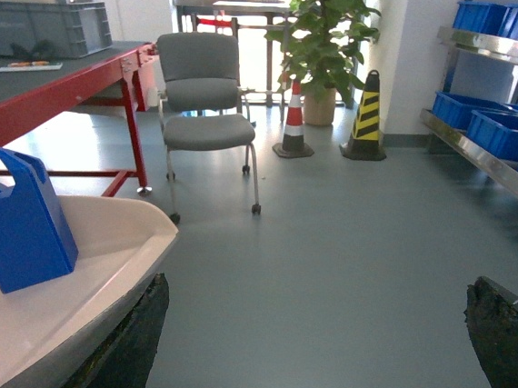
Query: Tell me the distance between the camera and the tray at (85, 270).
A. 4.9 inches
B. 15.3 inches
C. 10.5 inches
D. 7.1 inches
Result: C
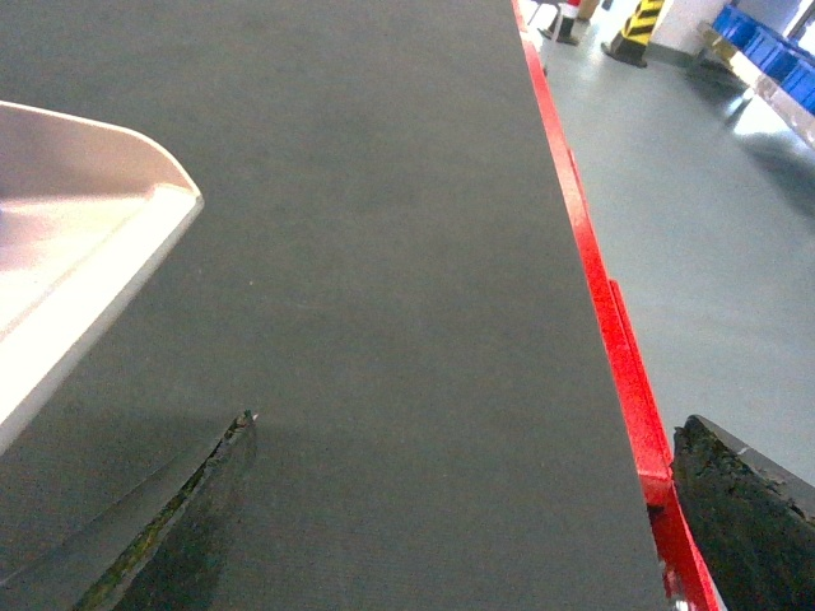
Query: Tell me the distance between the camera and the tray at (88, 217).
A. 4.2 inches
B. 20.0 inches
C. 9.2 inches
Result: C
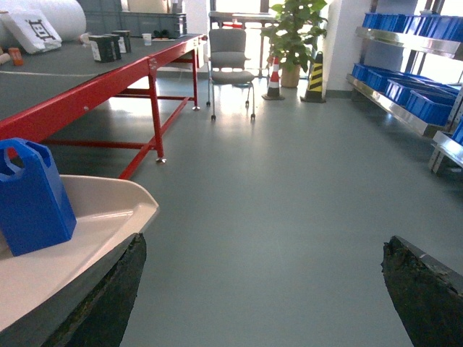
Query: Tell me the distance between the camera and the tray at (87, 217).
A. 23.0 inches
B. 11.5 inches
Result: B
